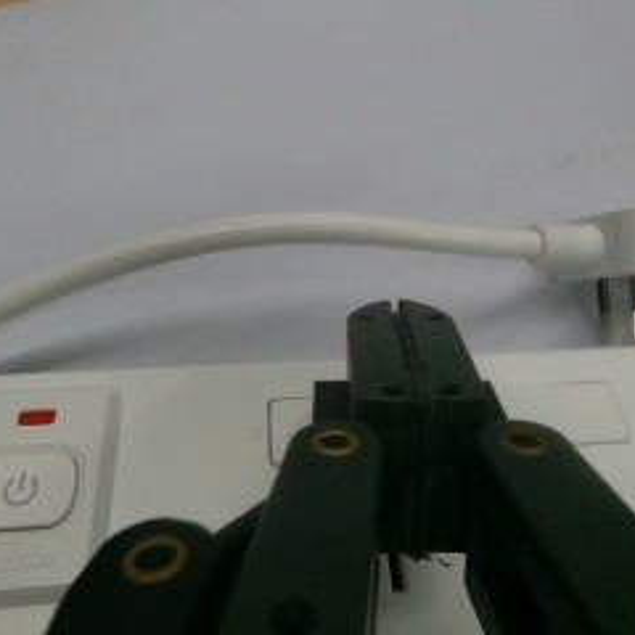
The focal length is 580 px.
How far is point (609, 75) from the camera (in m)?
0.24
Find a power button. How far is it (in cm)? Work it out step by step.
Location: (25, 482)
Edges: (22, 453), (22, 527)
Span in pixels = 527 - 453 = 74 px
True span ≈ 1.3 cm
Distance from the camera = focal length · true span / span in pixels = 580 · 1.3 / 74 = 10.2 cm
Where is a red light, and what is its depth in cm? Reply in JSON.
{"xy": [33, 416], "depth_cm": 10.8}
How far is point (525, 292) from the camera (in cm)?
16.9
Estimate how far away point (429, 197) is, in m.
0.19
